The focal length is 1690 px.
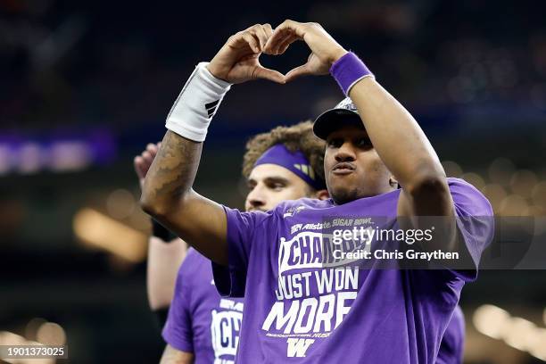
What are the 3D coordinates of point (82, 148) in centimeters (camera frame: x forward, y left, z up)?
(2972, 335, 59)

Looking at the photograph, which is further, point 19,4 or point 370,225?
point 19,4

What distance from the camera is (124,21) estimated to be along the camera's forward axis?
35.3 meters

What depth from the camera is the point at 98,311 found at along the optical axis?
117ft

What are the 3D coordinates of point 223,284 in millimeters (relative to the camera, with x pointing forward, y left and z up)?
(5730, 168, -346)

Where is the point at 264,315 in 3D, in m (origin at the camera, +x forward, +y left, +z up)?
(5.32, 0.03, -0.42)

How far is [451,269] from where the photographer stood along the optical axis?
483cm

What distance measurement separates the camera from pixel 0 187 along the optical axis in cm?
3203

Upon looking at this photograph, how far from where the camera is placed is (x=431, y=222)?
4668 millimetres

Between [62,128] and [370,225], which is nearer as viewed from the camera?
[370,225]

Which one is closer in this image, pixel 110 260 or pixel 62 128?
pixel 62 128

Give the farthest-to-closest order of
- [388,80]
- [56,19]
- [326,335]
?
[56,19], [388,80], [326,335]

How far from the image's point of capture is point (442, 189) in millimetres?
4566

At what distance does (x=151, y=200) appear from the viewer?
17.6ft

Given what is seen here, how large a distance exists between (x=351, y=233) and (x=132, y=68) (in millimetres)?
28007

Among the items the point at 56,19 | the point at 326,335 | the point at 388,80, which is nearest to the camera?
the point at 326,335

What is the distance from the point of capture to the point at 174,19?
1415 inches

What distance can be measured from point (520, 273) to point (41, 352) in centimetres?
2657

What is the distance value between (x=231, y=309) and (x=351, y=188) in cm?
191

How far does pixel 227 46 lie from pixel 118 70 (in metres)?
27.7

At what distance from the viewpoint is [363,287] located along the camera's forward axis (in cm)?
500

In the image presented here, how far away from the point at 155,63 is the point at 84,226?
5.24m

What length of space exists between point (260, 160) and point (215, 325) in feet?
2.93
